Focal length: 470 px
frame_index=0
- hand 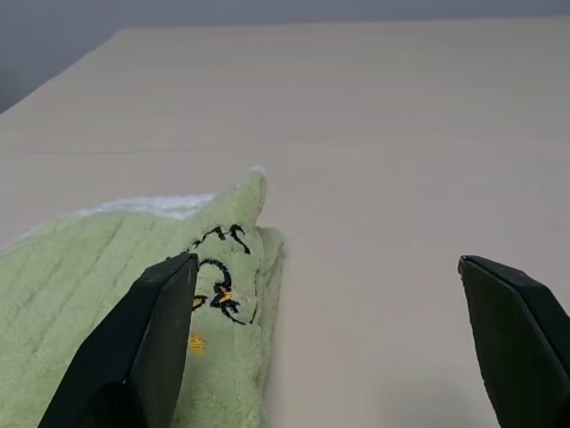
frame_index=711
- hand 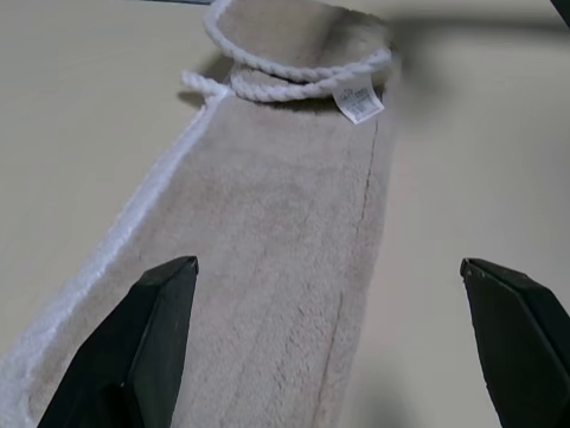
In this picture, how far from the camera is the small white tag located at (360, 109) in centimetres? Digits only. 30.6
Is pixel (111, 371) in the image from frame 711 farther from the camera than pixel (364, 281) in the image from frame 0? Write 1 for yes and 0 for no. 0
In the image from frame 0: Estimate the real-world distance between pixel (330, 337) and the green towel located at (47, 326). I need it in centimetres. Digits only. 11.9
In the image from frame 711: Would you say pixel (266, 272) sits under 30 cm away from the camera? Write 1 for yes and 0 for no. 1
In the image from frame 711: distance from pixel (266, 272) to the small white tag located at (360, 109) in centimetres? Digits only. 15.0
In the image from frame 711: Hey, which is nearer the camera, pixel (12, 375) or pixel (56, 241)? pixel (12, 375)
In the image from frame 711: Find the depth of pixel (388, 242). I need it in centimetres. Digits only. 22.4
